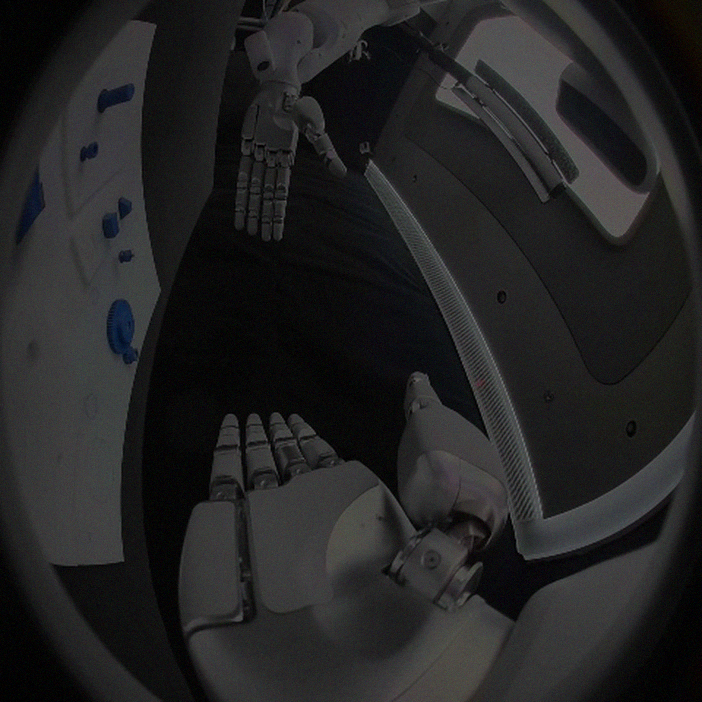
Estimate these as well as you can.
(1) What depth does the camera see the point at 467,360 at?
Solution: 1288 millimetres
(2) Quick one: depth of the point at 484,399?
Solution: 1123 millimetres
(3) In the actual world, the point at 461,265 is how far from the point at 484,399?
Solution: 830 millimetres
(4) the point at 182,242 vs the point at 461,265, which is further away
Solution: The point at 461,265
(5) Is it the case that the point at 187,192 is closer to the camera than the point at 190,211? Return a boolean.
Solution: True
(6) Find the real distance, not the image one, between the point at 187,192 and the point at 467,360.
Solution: 1647 millimetres
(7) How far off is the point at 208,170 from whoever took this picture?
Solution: 458 millimetres
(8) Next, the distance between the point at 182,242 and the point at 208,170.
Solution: 268 millimetres
